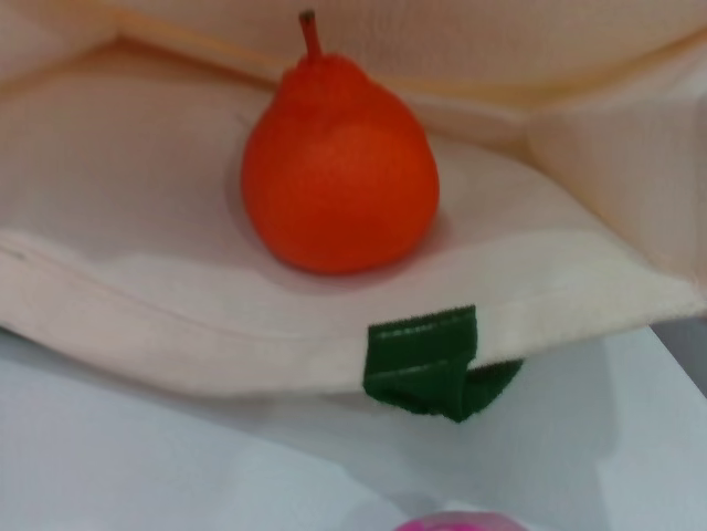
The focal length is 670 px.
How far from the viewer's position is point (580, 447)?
10.82 inches

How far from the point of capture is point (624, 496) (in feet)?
0.869

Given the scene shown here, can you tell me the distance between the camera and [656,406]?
0.304 metres

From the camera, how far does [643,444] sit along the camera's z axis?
28.6 cm

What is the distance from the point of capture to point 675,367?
326 mm

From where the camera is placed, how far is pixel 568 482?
262 millimetres

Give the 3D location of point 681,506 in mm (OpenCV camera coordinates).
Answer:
(128, 95, 269)

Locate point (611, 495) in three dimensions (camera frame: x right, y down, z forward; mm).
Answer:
(98, 89, 263)

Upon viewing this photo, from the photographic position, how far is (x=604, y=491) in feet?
0.865

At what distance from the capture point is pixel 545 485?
25.8 centimetres

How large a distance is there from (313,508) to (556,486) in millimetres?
94

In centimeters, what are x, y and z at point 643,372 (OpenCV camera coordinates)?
(13.3, 4.9, 31.7)

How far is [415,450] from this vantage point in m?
0.266
